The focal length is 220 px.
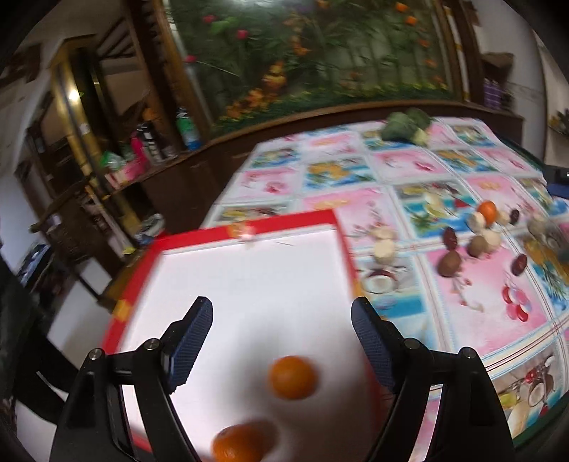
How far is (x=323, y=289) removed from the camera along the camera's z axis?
19.9 cm

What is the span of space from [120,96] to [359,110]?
2.05 metres

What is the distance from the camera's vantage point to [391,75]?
3.113 ft

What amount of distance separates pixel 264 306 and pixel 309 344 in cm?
5.9

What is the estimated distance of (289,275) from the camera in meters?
0.22

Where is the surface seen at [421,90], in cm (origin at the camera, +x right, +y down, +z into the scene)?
(88.1, -95.1, 93.3)

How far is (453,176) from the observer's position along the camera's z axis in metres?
0.28

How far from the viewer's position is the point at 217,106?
1217mm

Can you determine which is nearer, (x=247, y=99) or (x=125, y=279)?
(x=125, y=279)

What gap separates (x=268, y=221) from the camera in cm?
26.1

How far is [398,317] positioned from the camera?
158mm

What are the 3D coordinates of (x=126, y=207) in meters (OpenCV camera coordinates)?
(-1.420, -0.308, 1.622)

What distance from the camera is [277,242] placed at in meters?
0.27

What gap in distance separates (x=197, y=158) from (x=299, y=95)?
0.78 meters

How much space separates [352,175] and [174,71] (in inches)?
56.01

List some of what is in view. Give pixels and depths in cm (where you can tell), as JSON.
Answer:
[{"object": "chair", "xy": [25, 355]}, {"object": "brown fruit", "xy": [449, 264], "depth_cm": 15.7}, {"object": "red-rimmed white tray", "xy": [245, 227], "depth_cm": 26.4}, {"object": "cloth among pale round fruits", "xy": [384, 245], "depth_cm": 20.4}, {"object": "large flower painting", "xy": [306, 53], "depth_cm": 93.1}]

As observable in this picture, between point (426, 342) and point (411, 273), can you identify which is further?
point (411, 273)
